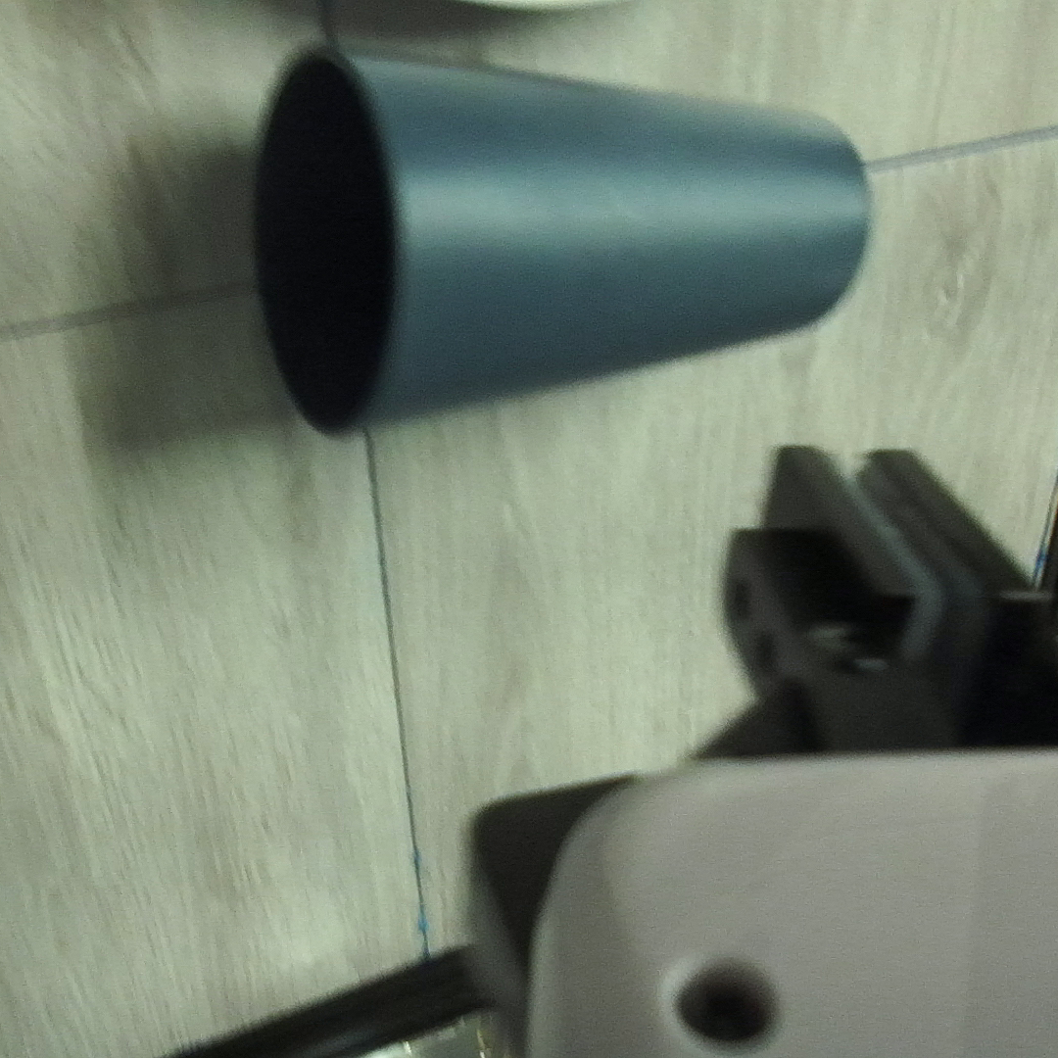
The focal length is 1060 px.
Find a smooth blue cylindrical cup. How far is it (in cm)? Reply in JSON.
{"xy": [536, 233], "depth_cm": 22.2}
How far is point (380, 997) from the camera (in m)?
0.445
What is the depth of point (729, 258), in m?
0.255
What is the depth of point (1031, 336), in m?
0.411
